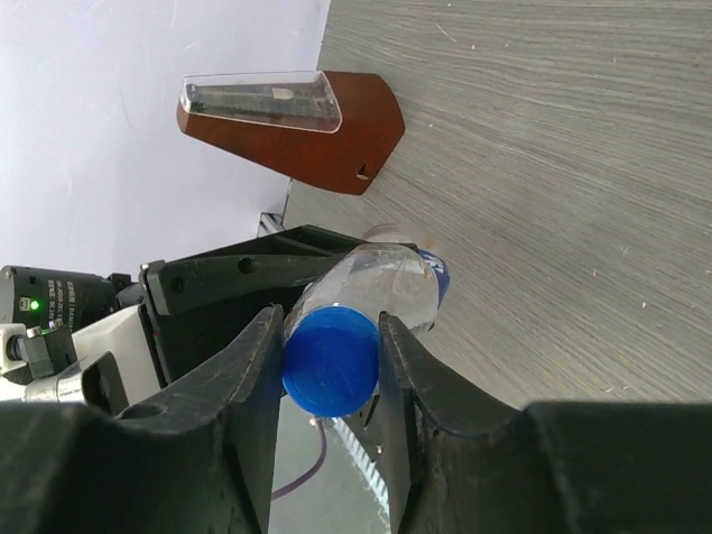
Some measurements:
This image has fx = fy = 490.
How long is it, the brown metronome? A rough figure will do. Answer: Roughly 0.20 metres at its longest.
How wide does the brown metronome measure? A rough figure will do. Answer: Maybe 0.10 metres.
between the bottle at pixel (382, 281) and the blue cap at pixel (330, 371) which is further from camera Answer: Looks like the bottle.
